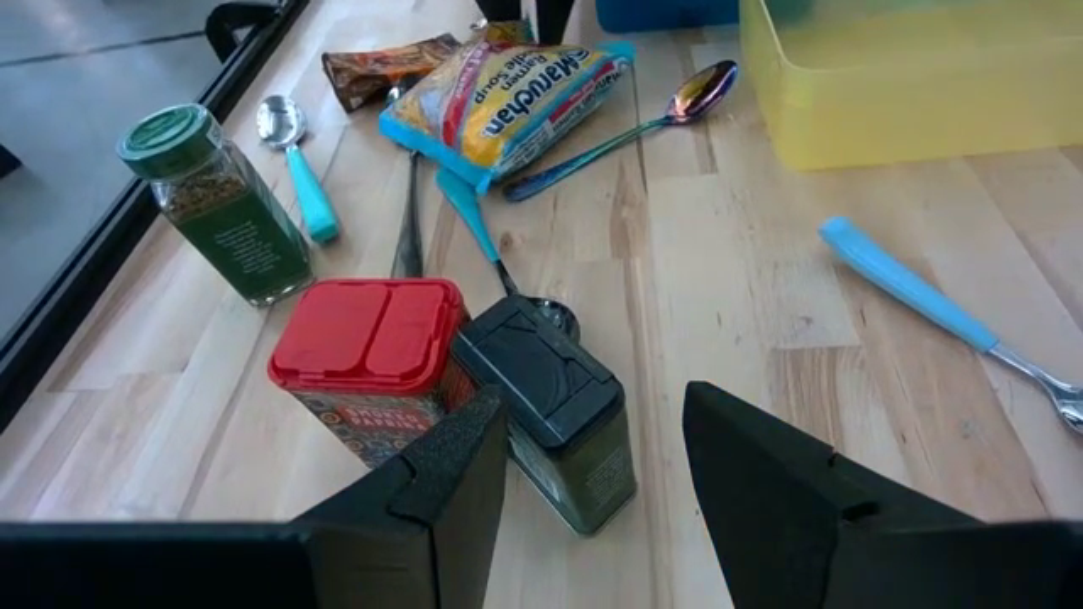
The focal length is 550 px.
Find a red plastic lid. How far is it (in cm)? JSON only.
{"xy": [369, 329], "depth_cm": 19.1}
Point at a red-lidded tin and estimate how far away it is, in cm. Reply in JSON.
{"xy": [359, 362], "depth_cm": 18.3}
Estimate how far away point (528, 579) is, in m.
0.208
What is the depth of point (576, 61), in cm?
34.9
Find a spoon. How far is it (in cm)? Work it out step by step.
Pixel: (704, 87)
Opposite edges: (519, 201), (736, 73)
Apparent span = √((736 - 519)² + (201 - 73)²) = 252 px
Physical span ≈ 16.5 cm
Distance from the camera = focal length · physical span / apparent span = 550 · 16.5 / 252 = 36.0 cm
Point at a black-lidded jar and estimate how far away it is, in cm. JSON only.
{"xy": [513, 352], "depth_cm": 17.4}
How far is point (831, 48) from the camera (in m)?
0.391
